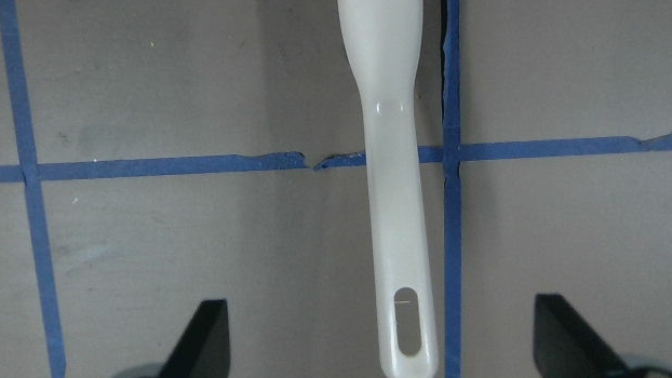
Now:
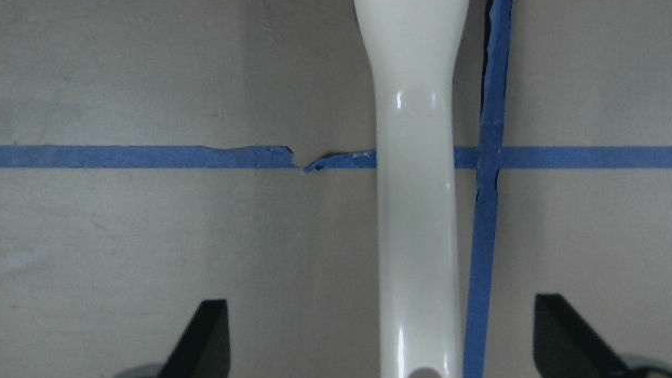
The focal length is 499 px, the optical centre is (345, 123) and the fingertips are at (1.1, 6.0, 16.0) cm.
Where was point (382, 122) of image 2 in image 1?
[369, 125]
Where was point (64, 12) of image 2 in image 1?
[132, 60]
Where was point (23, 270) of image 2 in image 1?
[98, 259]
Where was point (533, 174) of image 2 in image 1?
[485, 164]
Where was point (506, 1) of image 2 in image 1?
[454, 38]
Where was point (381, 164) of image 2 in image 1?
[369, 162]
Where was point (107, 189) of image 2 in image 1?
[164, 191]
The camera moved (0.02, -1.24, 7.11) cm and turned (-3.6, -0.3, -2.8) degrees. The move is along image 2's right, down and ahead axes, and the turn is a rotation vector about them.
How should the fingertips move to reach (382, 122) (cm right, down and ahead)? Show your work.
In image 1: (369, 125)
Lens distortion: small
With the camera's turn undone = (369, 125) rotated by (3.6, 0.3, 2.8) degrees = (372, 95)
Shift in y = 95 − 122 = -27 px
Pixels from centre = 95 − 123 = -28 px
Depth = (focal length × move down − pixels from centre × move ahead) ÷ shift = (499 × (-1.24) − (-28) × 7.11) ÷ (-27) = (-618.76 − (-199.08)) ÷ (-27) = -419.68 ÷ (-27) = 15.5 cm
Right of the camera = (x − centre x) × depth ÷ focal length = (382 − 345) × 15.5 ÷ 499 = 1.1 cm
Down from the camera = (y − centre y) × depth ÷ focal length = (122 − 123) × 15.5 ÷ 499 = 0.0 cm
From the fingertips = (right, down, depth) − fingertips = (1.1, 0.0, 15.5) − (1.1, 6.0, 16.0) = (0.0, -6.0, -0.5) cm
If I closed now, would that point be between the fingertips? no
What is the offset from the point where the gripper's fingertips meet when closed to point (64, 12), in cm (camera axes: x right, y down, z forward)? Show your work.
In image 1: (132, 60)
Lens distortion: small
With the camera's turn undone = (132, 60) rotated by (3.6, 0.3, 2.8) degrees = (137, 18)
Shift in x = 137 − 64 = 73 px
Pixels from centre = 137 − 345 = -208 px
Depth = (focal length × move right − pixels from centre × move ahead) ÷ shift = (499 × 0.02 − (-208) × 7.11) ÷ 73 = (9.98 − (-1478.88)) ÷ 73 = 1488.86 ÷ 73 = 20.4 cm
Right of the camera = (x − centre x) × depth ÷ focal length = (64 − 345) × 20.4 ÷ 499 = -11.5 cm
Down from the camera = (y − centre y) × depth ÷ focal length = (12 − 123) × 20.4 ÷ 499 = -4.5 cm
From the fingertips = (right, down, depth) − fingertips = (-11.5, -4.5, 20.4) − (1.1, 6.0, 16.0) = (-12.6, -10.5, 4.4) cm
If I closed now, would that point be between the fingertips? no
